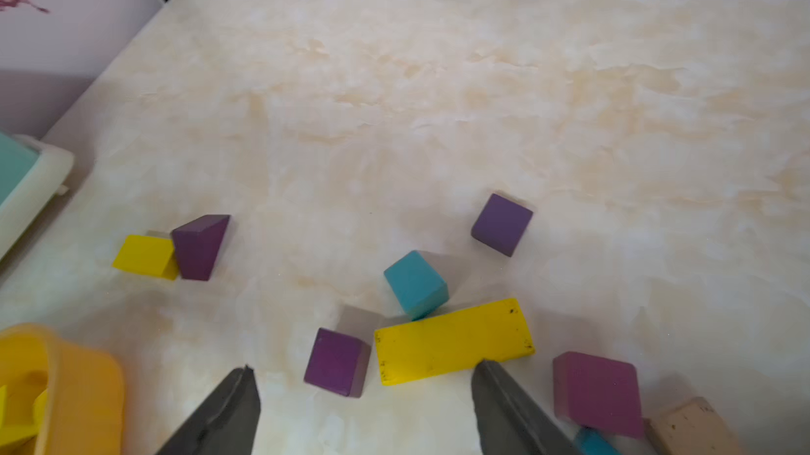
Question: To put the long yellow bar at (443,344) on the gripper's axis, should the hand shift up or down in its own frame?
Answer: down

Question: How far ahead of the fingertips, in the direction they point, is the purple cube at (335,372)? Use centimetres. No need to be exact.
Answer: 7

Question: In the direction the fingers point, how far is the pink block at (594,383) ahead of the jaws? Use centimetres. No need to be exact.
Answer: 4

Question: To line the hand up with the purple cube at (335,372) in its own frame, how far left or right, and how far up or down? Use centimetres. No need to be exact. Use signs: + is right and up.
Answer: -2, -8

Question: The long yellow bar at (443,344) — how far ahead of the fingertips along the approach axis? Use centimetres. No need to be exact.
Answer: 8

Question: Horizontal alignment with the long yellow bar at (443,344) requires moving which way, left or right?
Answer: right

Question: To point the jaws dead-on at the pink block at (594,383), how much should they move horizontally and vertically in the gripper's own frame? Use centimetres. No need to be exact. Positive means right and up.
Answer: 11, -6

